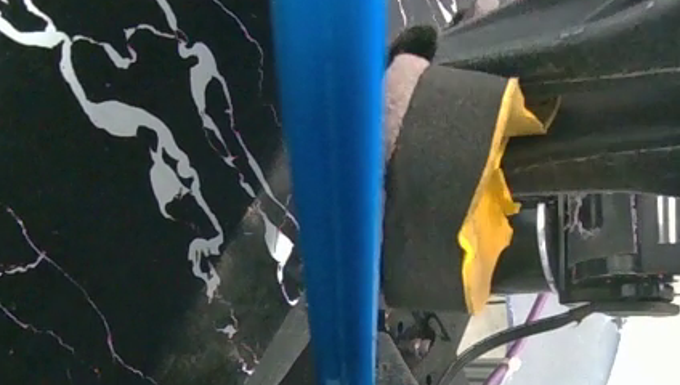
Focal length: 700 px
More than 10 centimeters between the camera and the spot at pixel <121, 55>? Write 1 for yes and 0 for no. 1
